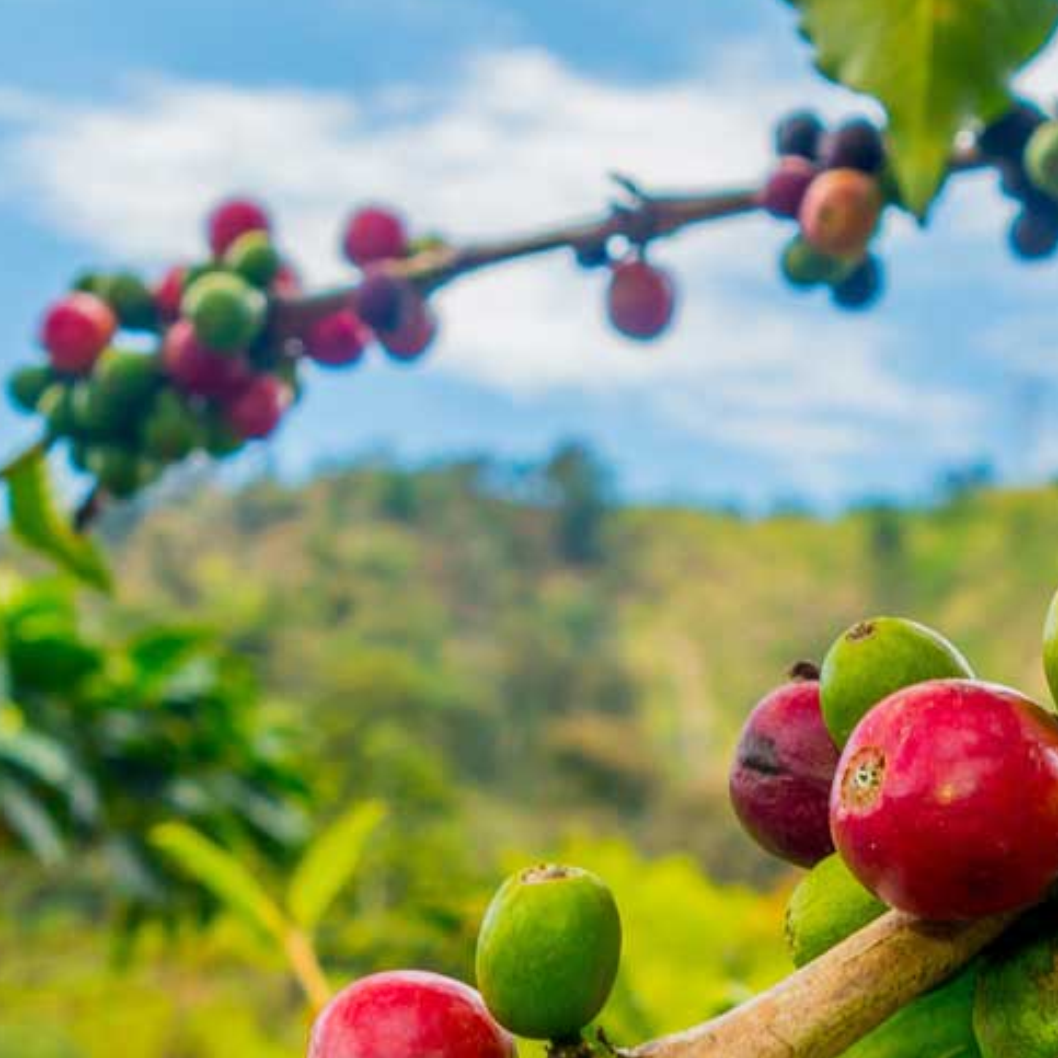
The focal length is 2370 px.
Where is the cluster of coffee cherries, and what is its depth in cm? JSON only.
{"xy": [211, 347], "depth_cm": 33.5}
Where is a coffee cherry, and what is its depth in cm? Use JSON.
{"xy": [958, 802], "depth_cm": 13.4}
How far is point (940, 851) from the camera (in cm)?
13.4
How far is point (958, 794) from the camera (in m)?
0.134
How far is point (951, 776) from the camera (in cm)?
13.5
